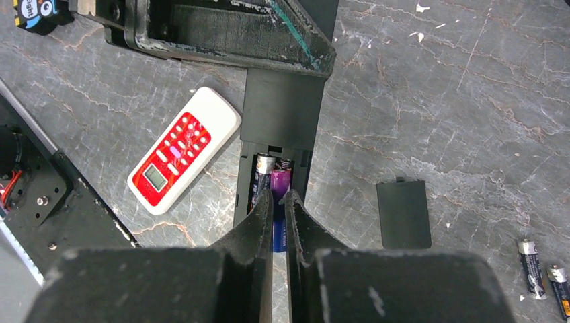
Please report the left/right offset of the remote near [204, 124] from the gripper. Answer: left 2.9 in
How far forward is the remote, measured from the fingertips along where the gripper points? Answer: 4.8 in
Distance from the end of the fingers to the purple battery near [279, 175], please. Answer: 0.4 in
